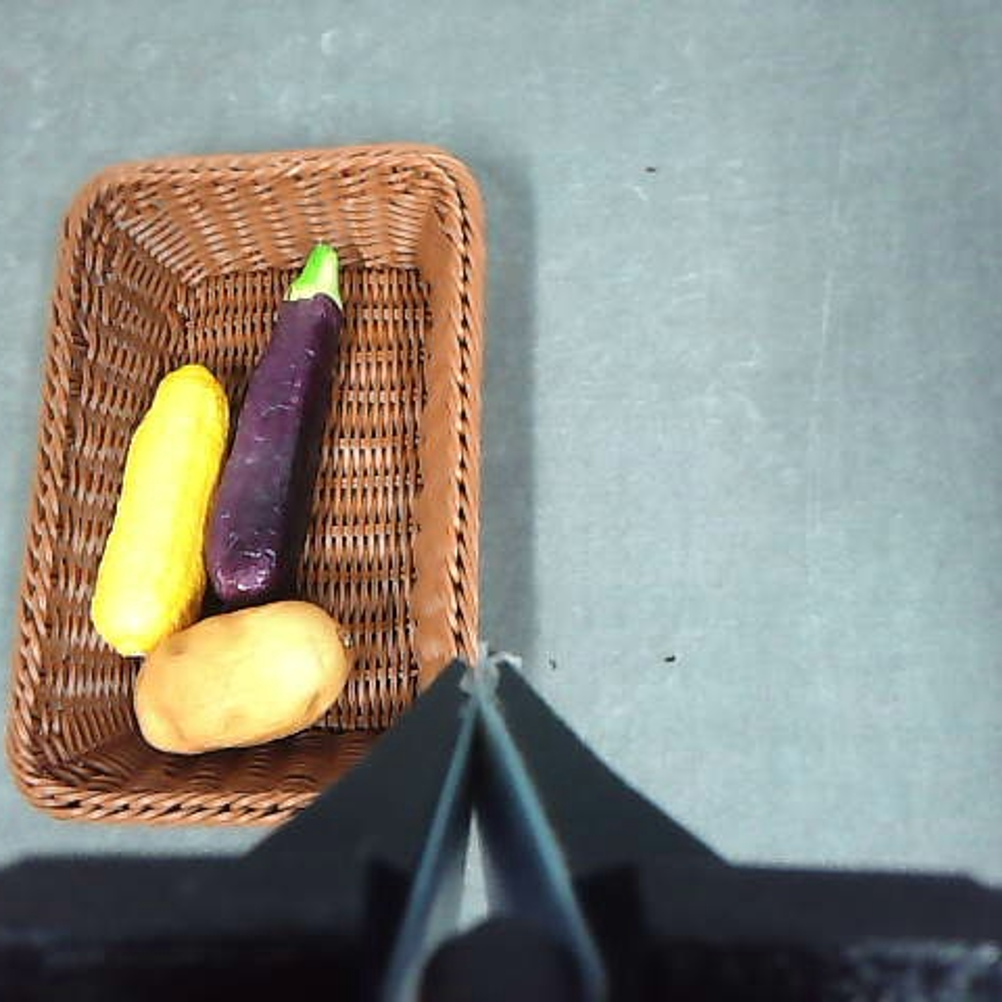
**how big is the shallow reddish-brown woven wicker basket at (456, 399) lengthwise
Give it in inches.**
11.4in.

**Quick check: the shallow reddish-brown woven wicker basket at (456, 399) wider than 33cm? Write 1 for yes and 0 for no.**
0

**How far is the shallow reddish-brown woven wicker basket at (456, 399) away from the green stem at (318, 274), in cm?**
9.3cm.

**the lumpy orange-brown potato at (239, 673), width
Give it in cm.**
5.3cm.

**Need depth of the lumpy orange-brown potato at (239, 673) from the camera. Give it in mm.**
373mm.

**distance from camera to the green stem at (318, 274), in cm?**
43.3cm.

